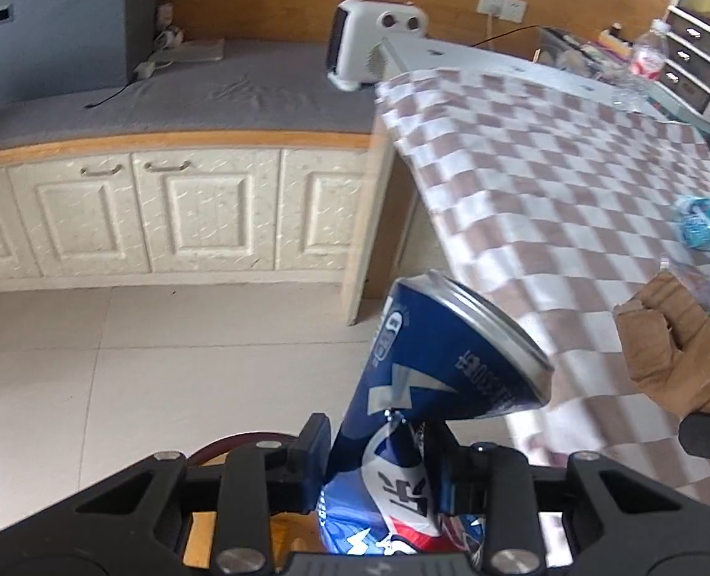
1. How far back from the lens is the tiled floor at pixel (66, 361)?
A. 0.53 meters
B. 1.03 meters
B. 1.03 meters
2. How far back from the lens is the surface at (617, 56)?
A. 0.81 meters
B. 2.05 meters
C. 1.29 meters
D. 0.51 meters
C. 1.29 meters
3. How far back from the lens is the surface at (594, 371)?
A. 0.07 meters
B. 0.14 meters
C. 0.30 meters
C. 0.30 meters
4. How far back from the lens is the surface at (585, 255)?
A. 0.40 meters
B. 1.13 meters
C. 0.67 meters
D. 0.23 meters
A. 0.40 meters
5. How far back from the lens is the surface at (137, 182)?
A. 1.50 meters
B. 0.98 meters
B. 0.98 meters
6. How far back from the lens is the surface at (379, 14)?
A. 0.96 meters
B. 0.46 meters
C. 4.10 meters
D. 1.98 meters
A. 0.96 meters
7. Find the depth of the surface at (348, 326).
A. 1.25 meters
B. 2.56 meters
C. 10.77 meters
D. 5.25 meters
A. 1.25 meters
